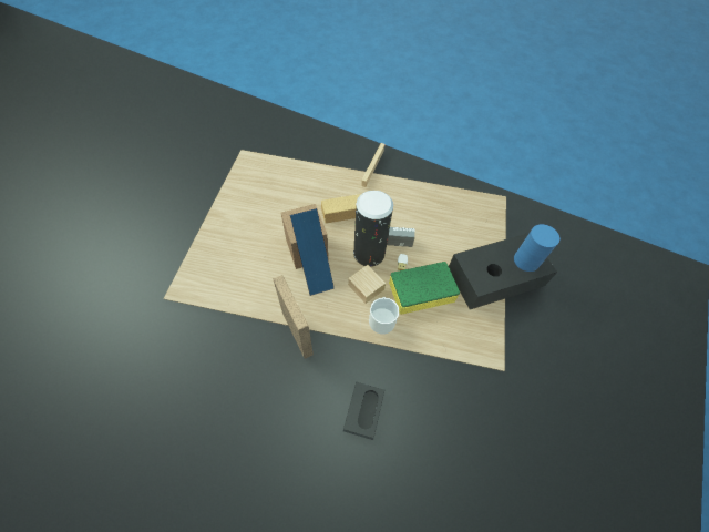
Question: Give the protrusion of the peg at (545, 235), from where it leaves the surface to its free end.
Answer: About 2.6 in

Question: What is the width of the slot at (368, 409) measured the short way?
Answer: About 0.8 in

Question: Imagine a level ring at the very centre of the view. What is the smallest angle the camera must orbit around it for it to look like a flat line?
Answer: About 58°

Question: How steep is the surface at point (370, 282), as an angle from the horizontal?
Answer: About 0°

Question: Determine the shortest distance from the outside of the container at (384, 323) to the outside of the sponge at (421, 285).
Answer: About 0.4 in

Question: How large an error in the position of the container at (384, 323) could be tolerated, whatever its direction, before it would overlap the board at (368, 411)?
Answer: About 3.2 in

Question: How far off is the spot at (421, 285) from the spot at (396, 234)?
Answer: About 4.0 in

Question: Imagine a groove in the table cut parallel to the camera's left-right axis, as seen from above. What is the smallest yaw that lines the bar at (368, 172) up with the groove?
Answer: About 69°

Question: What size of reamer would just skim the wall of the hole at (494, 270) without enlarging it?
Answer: About 0.9 in

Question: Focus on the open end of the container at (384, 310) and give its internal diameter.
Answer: About 1.5 in

